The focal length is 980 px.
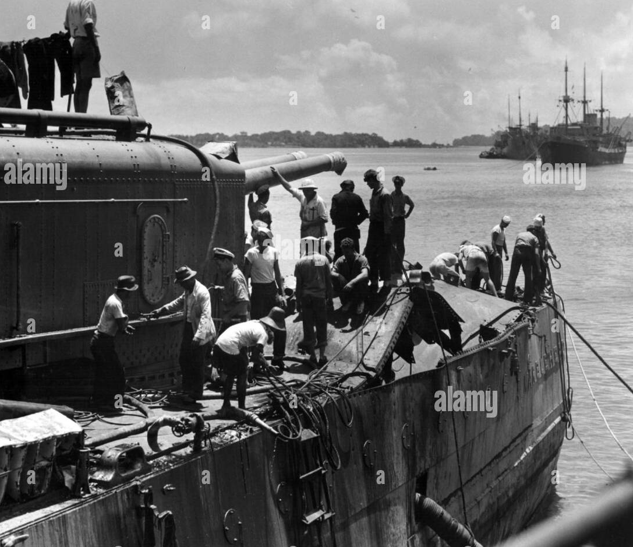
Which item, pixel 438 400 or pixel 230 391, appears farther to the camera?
pixel 438 400

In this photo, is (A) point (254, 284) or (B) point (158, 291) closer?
(B) point (158, 291)

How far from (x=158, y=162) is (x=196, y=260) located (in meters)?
1.32

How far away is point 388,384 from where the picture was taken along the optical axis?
478 inches

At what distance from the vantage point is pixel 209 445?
900cm

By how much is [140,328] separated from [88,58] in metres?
3.69

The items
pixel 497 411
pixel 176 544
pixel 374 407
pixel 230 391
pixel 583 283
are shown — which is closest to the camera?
pixel 176 544

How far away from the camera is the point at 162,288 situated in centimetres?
1102

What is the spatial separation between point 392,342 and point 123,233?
13.9ft

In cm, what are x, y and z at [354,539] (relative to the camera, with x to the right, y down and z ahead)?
(44, 304, 1117)

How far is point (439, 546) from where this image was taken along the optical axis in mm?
13637

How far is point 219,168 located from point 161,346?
7.67 feet

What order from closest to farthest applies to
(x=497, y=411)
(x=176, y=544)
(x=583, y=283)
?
1. (x=176, y=544)
2. (x=497, y=411)
3. (x=583, y=283)

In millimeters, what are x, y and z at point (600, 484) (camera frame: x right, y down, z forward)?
(5842, 4342, 20200)

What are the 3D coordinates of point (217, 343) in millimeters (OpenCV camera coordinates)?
(-1016, 720, 9992)

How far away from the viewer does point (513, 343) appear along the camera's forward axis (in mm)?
16718

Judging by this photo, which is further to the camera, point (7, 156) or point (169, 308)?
point (169, 308)

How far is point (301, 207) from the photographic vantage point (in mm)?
15519

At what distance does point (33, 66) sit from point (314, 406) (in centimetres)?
525

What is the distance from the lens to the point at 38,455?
7.33 meters

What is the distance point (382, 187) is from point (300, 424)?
671cm

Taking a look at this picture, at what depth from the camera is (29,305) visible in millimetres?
9484

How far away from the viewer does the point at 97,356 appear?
9800 millimetres
